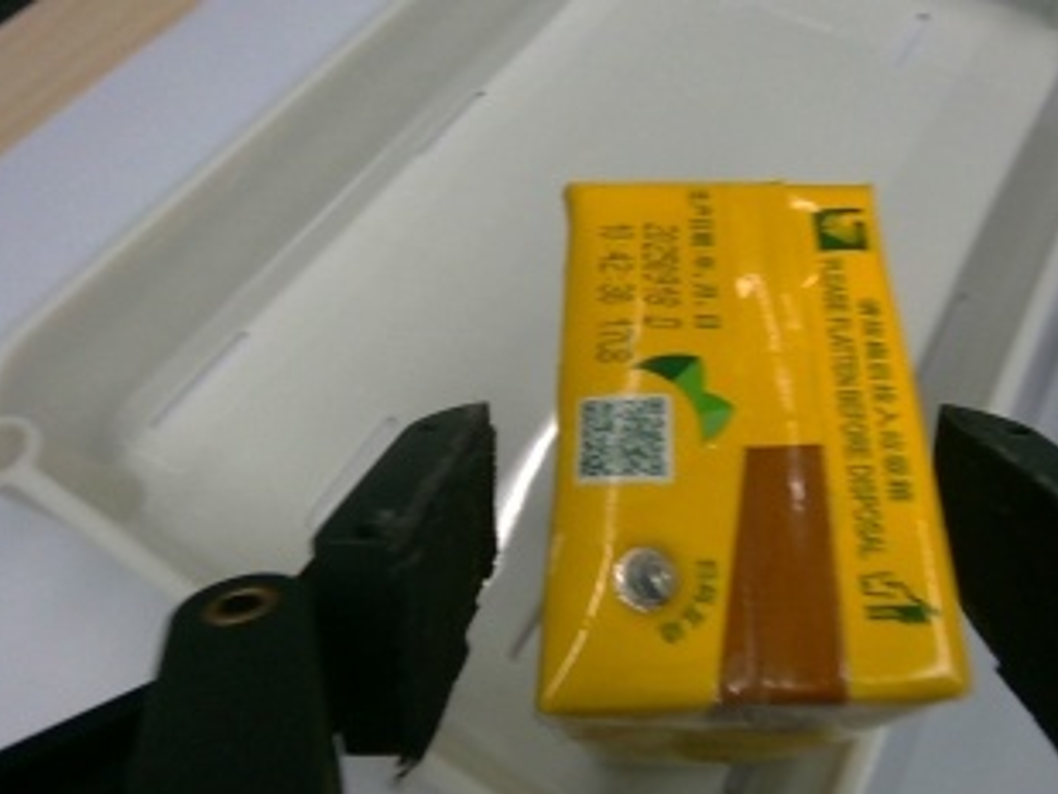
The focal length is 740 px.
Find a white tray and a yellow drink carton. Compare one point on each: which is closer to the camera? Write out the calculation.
White tray: at (179, 361), depth ~ 20.8 cm
Yellow drink carton: at (754, 463), depth ~ 7.6 cm
Compare the depths: 7.6 < 20.8
Answer: yellow drink carton
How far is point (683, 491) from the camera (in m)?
0.075
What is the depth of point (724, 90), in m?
0.259
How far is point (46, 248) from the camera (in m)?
0.231
